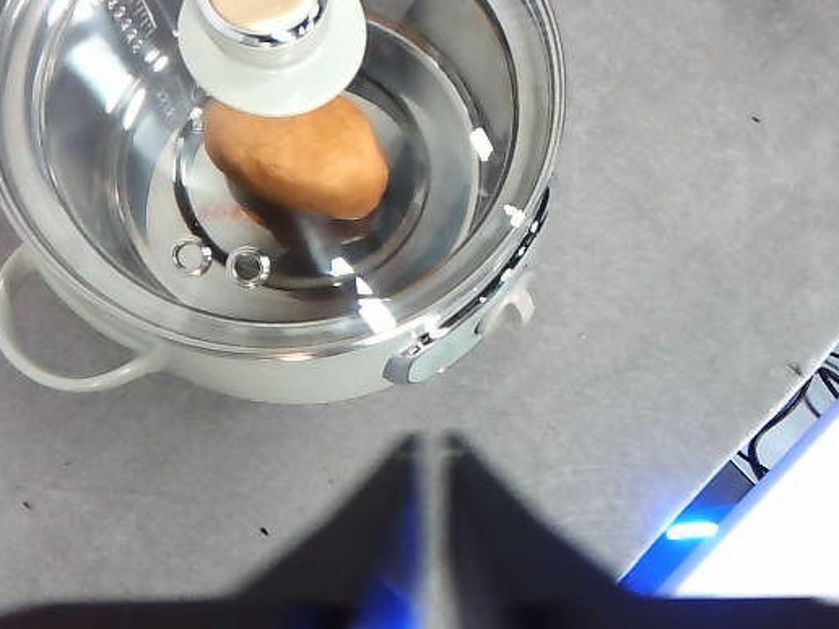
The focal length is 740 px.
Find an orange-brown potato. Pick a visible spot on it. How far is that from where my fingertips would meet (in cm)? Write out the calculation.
Where the fingertips would meet: pixel (437, 483), depth ≈ 12.3 cm
Orange-brown potato: pixel (298, 158), depth ≈ 34.3 cm
Ahead = object depth - fingertip depth = 34.3 - 12.3 = 22.0 cm
Right of the fingertips ≈ -6.3 cm
Down from the fingertips ≈ -9.9 cm
Total distance = √(ahead² + right² + down²) = √(22.0² + (-6.3)² + (-9.9)²) = 24.9 cm
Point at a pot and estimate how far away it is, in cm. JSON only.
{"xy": [436, 345], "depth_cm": 32.2}
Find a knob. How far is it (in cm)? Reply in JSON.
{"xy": [269, 4], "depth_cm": 25.4}
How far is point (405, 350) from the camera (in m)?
0.317
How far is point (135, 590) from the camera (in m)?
0.390
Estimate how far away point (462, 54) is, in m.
0.386
